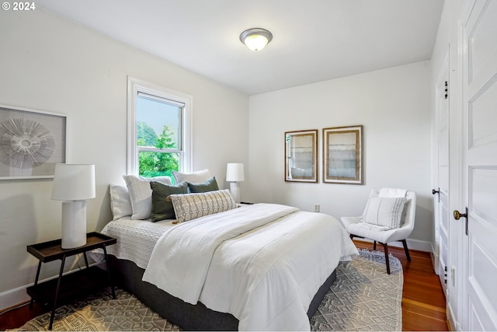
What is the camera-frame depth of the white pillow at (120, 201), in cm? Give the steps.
Opposite edges: (111, 184), (117, 219)
Real size across the view ≈ 38.1 cm
Size in the image = √((117 − 111)² + (219 − 184)²) = 36 px
Focal length ≈ 240 px
Distance = focal length × real size / size in the image = 240 × 38.1 / 36 = 254.0 cm
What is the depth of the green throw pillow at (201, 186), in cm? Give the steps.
Opposite edges: (188, 189), (217, 183)
Real size across the view ≈ 35.8 cm
Size in the image = √((217 − 188)² + (189 − 183)²) = 30 px
Distance = focal length × real size / size in the image = 240 × 35.8 / 30 = 286.4 cm
